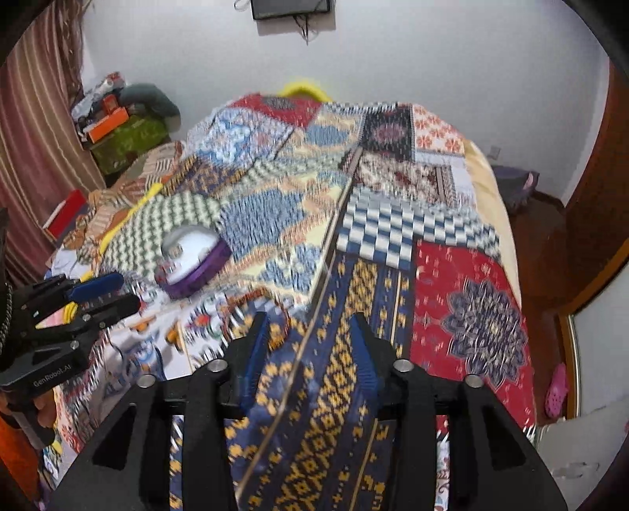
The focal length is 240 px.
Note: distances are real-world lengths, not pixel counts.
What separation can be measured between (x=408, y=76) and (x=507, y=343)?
134.2cm

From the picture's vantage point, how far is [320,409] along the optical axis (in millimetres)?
150

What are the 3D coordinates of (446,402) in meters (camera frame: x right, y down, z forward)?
(0.047, 0.048, 0.061)

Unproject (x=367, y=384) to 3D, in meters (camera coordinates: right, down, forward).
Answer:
(0.022, 0.045, 0.078)

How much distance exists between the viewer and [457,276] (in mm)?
227

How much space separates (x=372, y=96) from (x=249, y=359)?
1427mm

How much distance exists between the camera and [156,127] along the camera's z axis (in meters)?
1.283

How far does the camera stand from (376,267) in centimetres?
24.2

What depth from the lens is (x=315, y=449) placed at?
12.8 cm

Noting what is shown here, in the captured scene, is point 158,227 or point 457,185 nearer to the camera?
point 158,227

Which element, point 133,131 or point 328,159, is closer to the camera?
point 328,159

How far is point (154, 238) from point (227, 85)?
132.9cm

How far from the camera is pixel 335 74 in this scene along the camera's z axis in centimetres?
102.2

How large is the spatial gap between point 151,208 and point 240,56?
122.3cm

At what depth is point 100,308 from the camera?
12.8cm

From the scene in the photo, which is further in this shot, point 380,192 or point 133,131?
point 133,131

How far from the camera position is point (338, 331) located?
196 mm

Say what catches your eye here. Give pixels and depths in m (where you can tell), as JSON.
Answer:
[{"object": "box", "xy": [193, 258], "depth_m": 0.277}, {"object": "floor", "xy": [534, 243]}]
